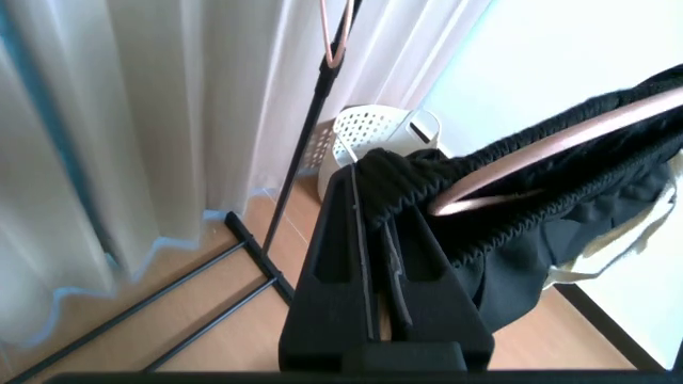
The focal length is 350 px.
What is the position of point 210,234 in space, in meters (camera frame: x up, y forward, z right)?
(-0.144, 1.243, -0.453)

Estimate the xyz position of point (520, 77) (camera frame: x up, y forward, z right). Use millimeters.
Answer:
(451, 1342, 705)

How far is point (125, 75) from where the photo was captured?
0.668 m

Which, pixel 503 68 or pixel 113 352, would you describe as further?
pixel 503 68

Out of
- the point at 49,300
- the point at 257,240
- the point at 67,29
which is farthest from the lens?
the point at 257,240

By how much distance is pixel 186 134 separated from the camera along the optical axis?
79.7 cm

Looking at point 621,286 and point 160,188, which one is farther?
point 621,286

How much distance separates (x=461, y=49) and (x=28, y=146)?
1.459 m

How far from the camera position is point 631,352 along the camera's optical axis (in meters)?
1.430

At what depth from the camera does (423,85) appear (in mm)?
1498

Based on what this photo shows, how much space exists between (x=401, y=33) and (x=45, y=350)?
4.337 feet

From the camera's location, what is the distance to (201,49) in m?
0.731

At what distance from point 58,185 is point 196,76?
346mm

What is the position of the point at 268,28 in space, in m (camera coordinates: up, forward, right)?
(0.347, 0.728, -0.145)

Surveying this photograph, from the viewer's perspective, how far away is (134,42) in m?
0.617

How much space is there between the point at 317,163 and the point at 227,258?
20.00 inches

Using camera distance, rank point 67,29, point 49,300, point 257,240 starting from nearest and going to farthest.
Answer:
point 67,29 < point 49,300 < point 257,240

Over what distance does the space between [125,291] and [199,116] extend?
0.606m

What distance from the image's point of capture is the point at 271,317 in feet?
3.685

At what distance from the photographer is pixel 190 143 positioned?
82.0 centimetres

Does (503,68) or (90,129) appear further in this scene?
(503,68)

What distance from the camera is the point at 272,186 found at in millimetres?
1369

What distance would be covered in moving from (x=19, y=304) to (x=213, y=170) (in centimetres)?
57.0
